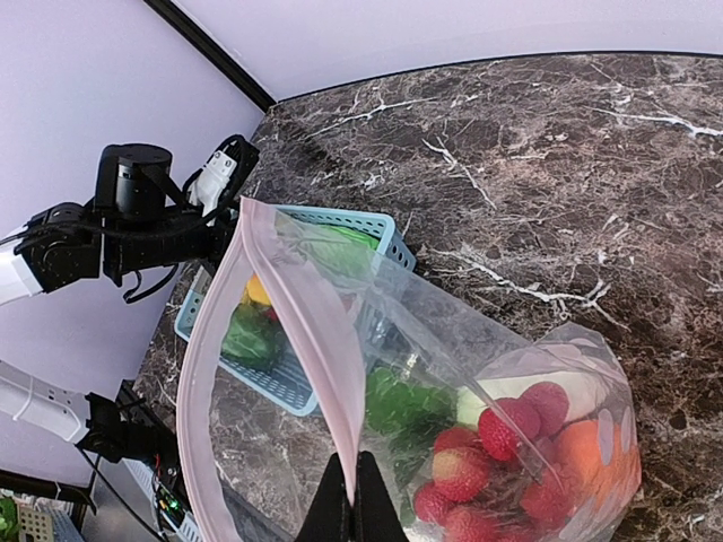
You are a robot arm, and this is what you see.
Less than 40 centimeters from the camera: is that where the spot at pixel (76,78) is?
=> no
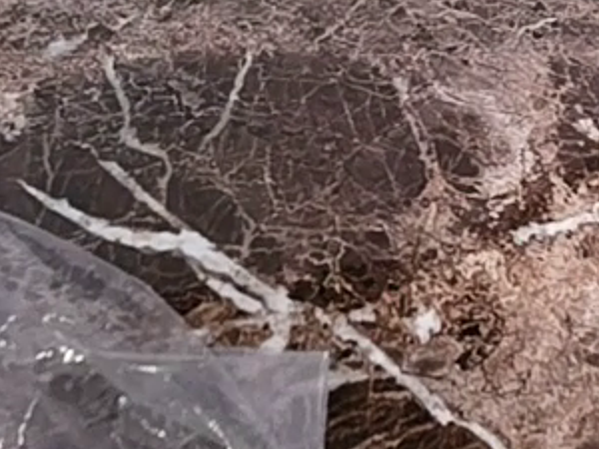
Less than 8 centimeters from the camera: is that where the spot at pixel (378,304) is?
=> no
